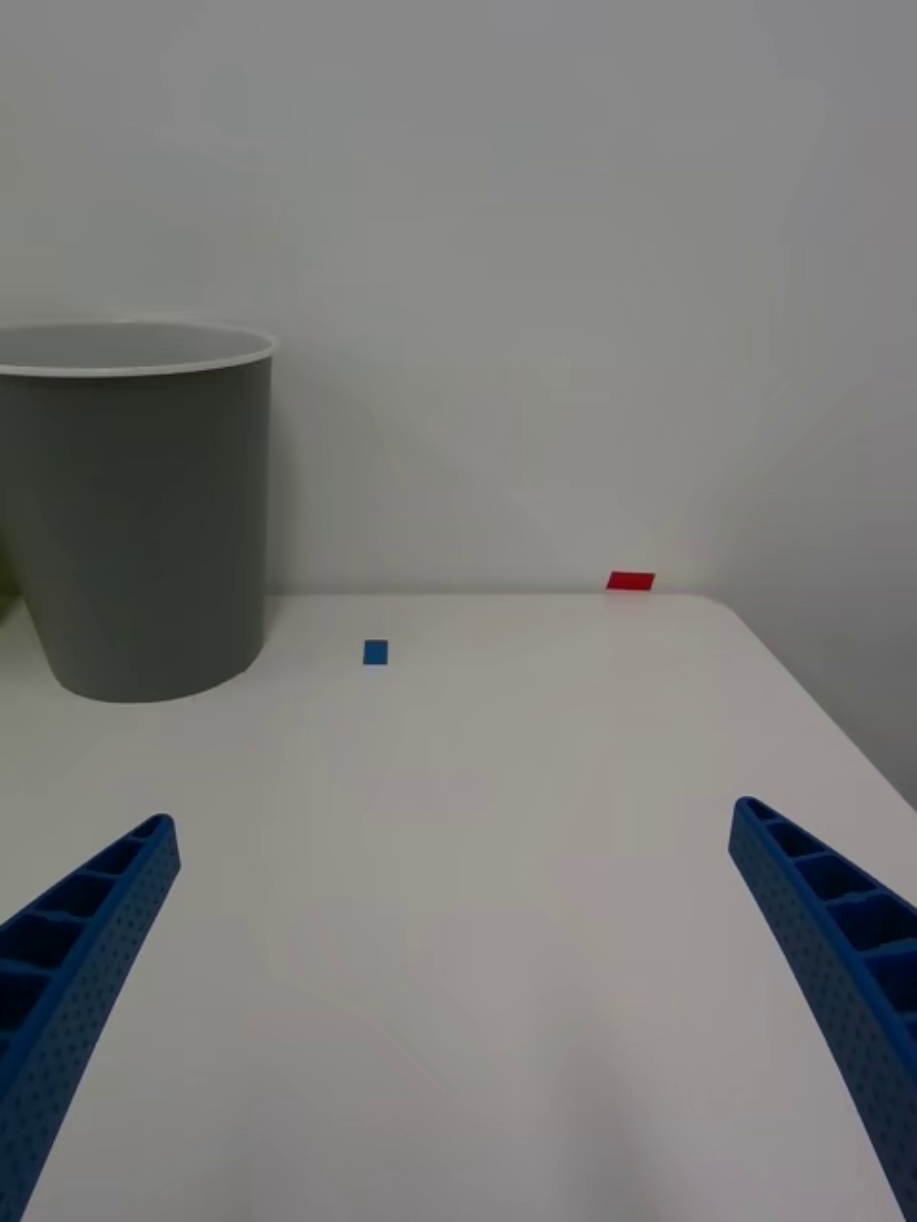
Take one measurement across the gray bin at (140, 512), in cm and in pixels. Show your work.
True size ≈ 28.5 cm
Opposite edges: (136, 321), (136, 701)
Size in the image = 701 − 321 = 380 px
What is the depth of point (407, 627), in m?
0.639
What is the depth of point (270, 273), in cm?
56.1
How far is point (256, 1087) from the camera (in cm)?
29.6
